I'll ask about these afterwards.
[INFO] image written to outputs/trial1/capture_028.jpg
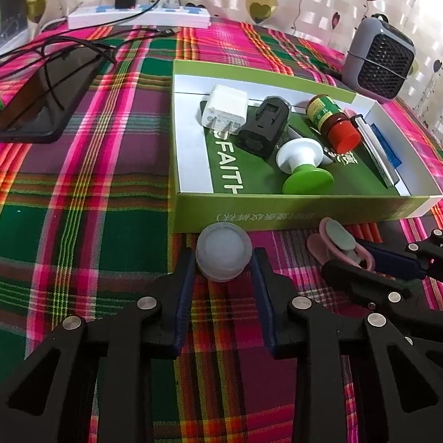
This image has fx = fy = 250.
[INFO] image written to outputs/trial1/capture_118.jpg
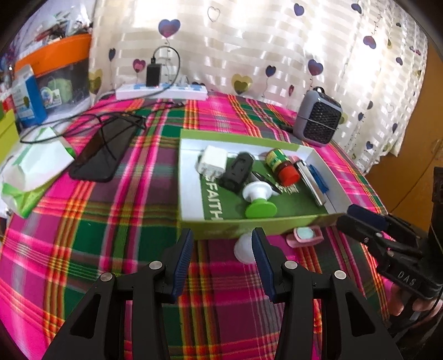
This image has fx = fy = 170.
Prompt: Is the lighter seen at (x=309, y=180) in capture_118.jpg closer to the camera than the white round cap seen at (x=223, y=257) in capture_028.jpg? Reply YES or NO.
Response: NO

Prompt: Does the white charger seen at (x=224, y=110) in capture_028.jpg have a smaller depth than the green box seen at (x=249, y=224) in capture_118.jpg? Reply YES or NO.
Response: NO

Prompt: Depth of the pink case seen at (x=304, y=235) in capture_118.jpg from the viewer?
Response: 16.2 centimeters

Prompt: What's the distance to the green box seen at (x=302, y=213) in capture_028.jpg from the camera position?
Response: 13.5 centimeters

